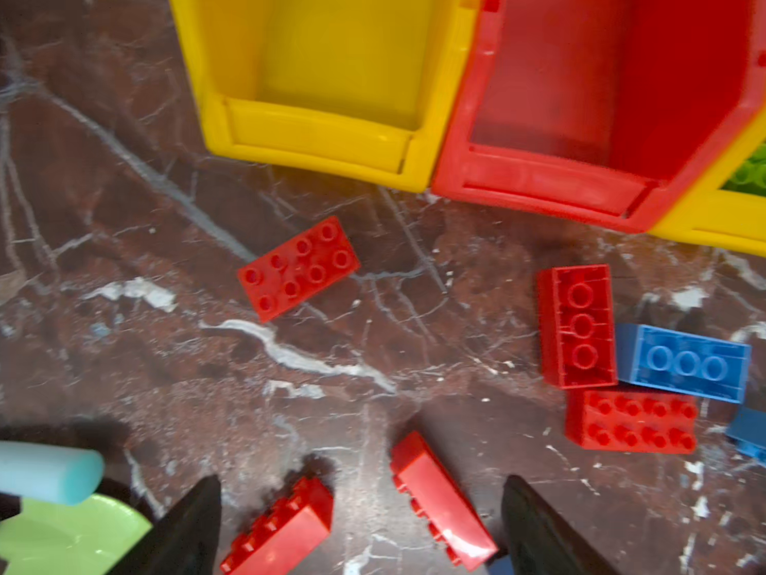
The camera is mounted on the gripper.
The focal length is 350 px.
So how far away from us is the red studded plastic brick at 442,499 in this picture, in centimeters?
The depth is 18.4 centimeters.

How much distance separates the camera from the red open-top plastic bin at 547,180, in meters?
The red open-top plastic bin at 547,180 sits about 0.176 meters away.

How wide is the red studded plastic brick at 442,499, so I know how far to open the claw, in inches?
About 1.0 inches, judging by the image.

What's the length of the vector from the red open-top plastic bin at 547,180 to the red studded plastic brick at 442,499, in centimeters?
I'd say 16.4 centimeters.

